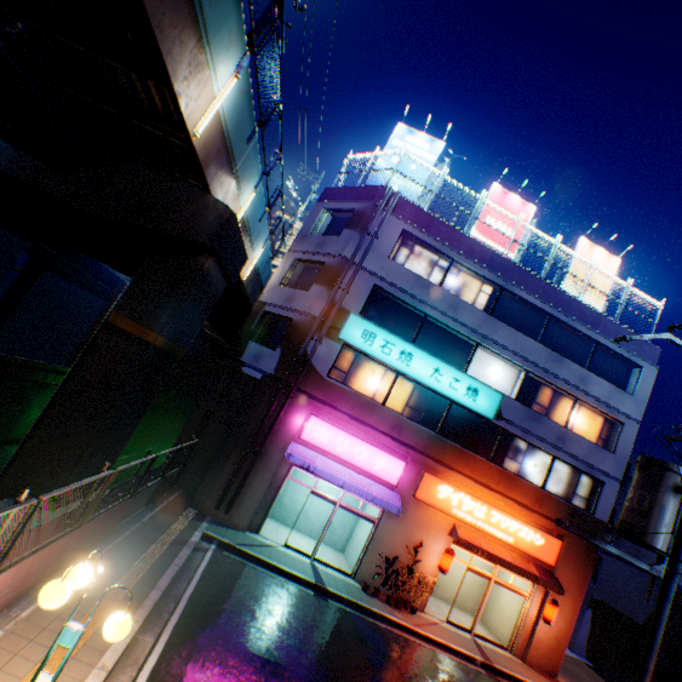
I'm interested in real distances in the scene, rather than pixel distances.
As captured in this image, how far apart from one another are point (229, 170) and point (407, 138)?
12203 mm

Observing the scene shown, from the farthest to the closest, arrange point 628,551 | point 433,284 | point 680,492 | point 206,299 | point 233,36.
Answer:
point 628,551, point 433,284, point 206,299, point 233,36, point 680,492

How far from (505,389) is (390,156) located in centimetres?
1249

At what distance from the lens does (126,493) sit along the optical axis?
33.4ft

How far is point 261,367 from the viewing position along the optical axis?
16707mm

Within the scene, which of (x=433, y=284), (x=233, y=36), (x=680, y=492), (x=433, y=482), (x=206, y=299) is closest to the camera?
(x=680, y=492)

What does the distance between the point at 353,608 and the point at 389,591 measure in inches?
113

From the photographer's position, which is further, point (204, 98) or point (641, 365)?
point (641, 365)

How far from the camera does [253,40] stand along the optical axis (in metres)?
9.30

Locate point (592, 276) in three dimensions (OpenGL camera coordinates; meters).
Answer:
(13.96, 3.53, -20.90)

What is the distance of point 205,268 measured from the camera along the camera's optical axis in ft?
39.1

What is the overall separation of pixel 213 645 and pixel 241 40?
13.3 meters

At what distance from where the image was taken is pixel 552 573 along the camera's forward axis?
16.1 m

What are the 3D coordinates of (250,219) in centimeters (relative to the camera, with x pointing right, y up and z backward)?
(-356, 477, -1572)

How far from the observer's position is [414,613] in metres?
14.9

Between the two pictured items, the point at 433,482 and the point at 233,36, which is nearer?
the point at 233,36

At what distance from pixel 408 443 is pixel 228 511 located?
756cm

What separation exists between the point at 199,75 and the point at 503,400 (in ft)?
51.6

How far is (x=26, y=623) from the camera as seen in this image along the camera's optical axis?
6.35 m

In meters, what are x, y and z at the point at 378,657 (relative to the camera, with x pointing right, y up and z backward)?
(1.09, -9.10, -10.79)

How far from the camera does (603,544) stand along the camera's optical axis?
6.81 meters

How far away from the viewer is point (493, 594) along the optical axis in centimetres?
1828
